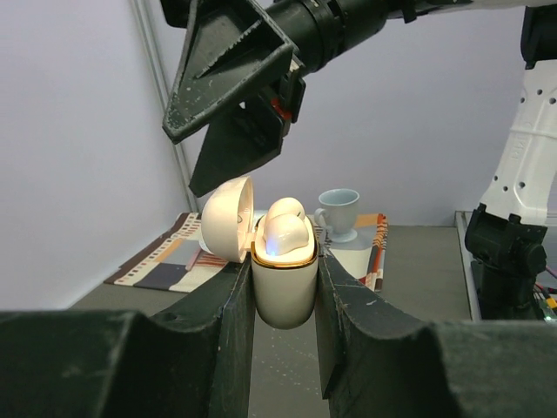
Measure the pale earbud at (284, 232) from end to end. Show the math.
Real size: about 1.4 cm
Opposite edges: (265, 240), (305, 225)
Size in the image = sqrt((305 - 265)^2 + (240 - 225)^2) = 43 px
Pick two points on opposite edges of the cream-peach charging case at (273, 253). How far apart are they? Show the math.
Real size: about 5.2 cm
Opposite edges: (221, 185), (314, 306)
Size in the image = sqrt((314 - 221)^2 + (306 - 185)^2) = 153 px
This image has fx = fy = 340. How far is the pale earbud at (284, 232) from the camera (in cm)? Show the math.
Distance from the camera = focal length * real size / size in the image = 340 * 1.4 / 43 = 11.1 cm
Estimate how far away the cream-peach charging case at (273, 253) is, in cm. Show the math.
Distance from the camera = focal length * real size / size in the image = 340 * 5.2 / 153 = 11.6 cm
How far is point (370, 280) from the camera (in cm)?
59.1
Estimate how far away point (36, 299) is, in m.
0.630
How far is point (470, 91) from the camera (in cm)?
67.8
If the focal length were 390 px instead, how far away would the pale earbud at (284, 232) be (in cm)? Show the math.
Distance from the camera = focal length * real size / size in the image = 390 * 1.4 / 43 = 12.7 cm
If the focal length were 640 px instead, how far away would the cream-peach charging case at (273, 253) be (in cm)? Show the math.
Distance from the camera = focal length * real size / size in the image = 640 * 5.2 / 153 = 21.8 cm
